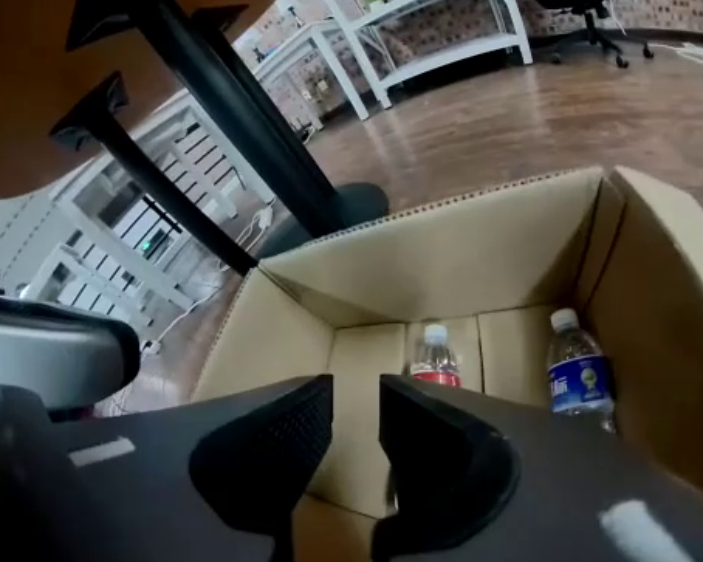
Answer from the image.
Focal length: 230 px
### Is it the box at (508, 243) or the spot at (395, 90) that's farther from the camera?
Farther: the spot at (395, 90)

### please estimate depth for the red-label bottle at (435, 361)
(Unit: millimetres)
I'd estimate 273 mm.

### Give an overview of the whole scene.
A gripper with two black fingers reaches over an open cardboard box that holds clear plastic bottles with white caps, one with a red label and one with a blue label. Around the box are a brown floor, black table legs and white furniture. Cables run along the floor on the left, and part of a wheeled chair is visible at the top right.

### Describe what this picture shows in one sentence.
A dark two-fingered gripper is held over an open cardboard box containing plastic bottles, in a room with white furniture.

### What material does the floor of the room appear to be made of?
The floor appears to be made of wood or a wood-look material.

